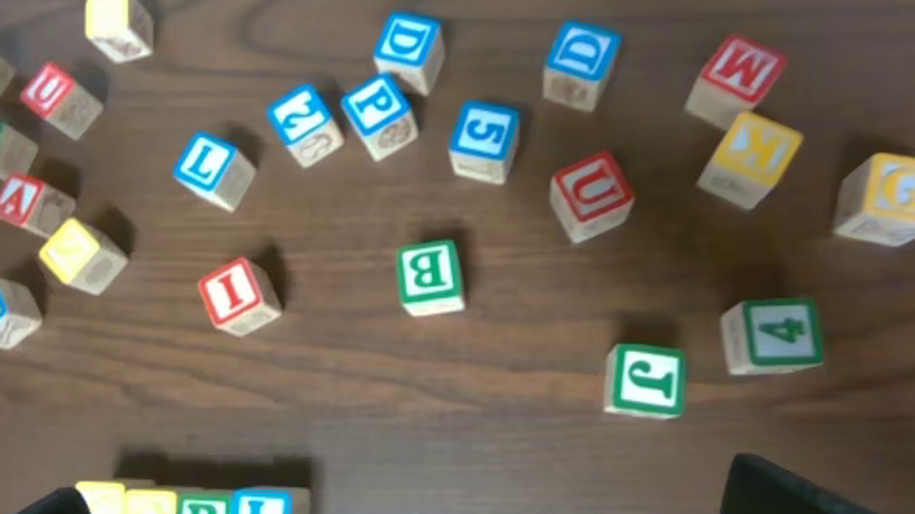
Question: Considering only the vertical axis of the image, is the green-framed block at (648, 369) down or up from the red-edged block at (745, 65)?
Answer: Down.

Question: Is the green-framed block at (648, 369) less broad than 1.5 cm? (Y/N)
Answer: N.

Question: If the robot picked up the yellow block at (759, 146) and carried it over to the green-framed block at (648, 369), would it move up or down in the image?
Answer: Down.

